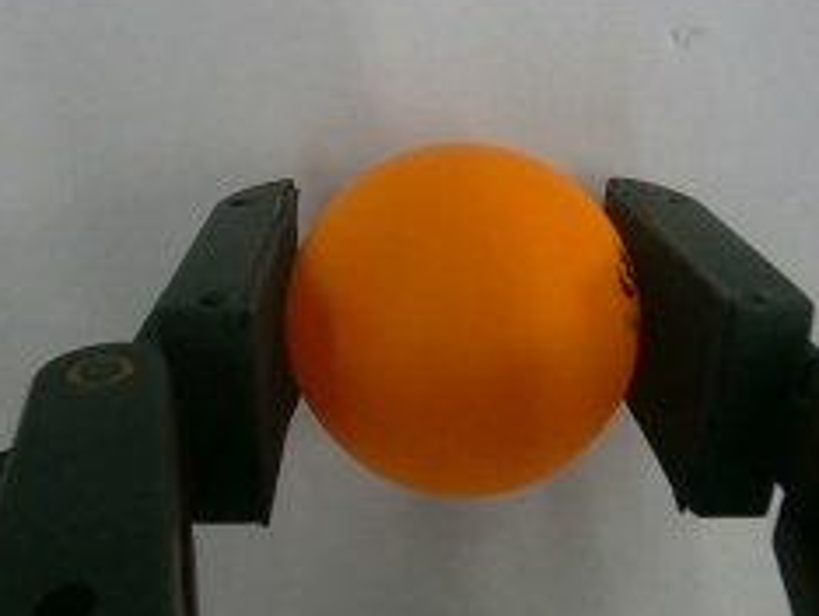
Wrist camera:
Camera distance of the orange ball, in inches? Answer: 3.0 inches
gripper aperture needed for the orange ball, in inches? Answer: 1.5 inches
